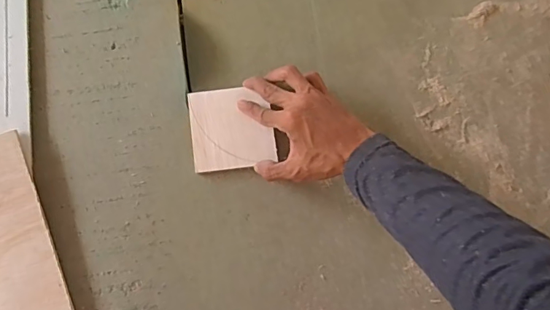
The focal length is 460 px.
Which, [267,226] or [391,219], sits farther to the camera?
[267,226]

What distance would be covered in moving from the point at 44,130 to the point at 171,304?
0.266 metres

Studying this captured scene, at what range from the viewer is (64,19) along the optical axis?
574 mm

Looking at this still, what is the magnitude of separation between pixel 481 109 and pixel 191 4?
0.389 m

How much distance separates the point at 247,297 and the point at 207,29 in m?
0.336

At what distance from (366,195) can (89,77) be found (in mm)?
368

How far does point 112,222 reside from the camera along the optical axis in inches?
21.38

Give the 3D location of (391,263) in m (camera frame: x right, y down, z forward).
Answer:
(0.132, 0.123, 0.552)

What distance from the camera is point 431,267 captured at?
1.411ft

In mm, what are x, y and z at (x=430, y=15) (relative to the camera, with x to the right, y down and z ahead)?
(199, -181, 606)

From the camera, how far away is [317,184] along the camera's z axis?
22.11 inches

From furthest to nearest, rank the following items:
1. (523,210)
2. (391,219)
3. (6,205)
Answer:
(523,210) → (6,205) → (391,219)

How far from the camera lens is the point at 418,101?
588 millimetres

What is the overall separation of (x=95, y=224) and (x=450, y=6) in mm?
527

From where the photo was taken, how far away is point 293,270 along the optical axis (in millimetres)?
544

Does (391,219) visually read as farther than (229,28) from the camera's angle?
No

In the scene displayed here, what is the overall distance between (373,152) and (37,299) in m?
0.403

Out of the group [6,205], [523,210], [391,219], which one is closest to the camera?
[391,219]

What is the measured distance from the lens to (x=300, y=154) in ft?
1.650

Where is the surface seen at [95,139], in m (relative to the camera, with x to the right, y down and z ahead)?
(-0.226, -0.019, 0.557)

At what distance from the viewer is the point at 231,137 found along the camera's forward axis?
1.829 feet

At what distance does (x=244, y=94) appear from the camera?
56.5 cm
